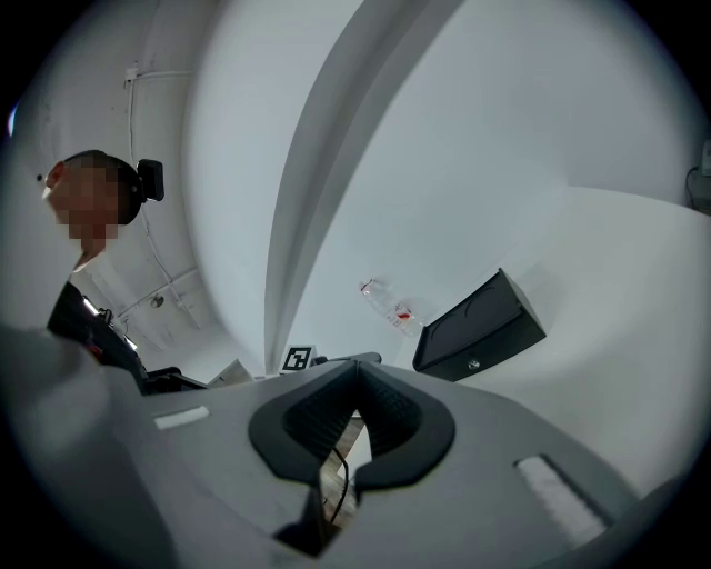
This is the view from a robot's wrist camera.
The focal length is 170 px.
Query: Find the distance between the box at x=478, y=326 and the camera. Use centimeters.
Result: roughly 25 centimetres
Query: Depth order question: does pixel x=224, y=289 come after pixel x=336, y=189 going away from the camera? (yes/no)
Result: yes
